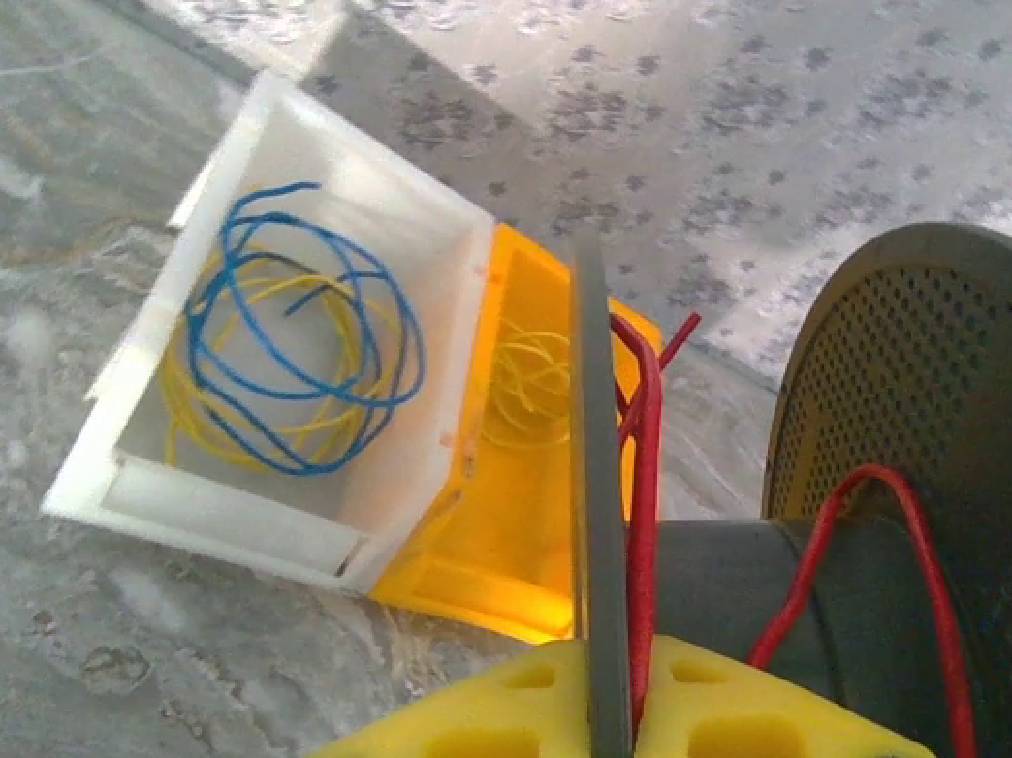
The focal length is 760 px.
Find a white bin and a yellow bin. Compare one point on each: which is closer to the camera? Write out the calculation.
White bin: at (326, 530), depth ≈ 29.9 cm
Yellow bin: at (512, 537), depth ≈ 41.3 cm
Compare the depths: 29.9 < 41.3
Closer: white bin
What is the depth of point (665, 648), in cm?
8.6
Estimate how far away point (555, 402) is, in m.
0.415
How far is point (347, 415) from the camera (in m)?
0.336
